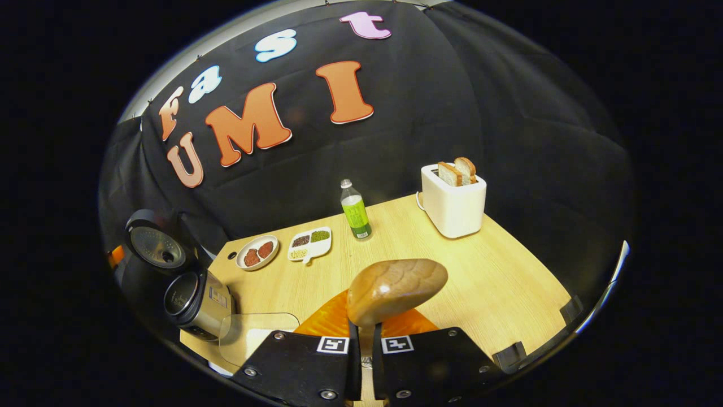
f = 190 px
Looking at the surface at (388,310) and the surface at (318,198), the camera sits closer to the surface at (388,310).
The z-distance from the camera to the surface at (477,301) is 10.0 inches.
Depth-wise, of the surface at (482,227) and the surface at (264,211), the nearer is the surface at (482,227).
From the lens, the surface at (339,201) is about 31.0 inches away.
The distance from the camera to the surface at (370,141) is 26.5 inches.
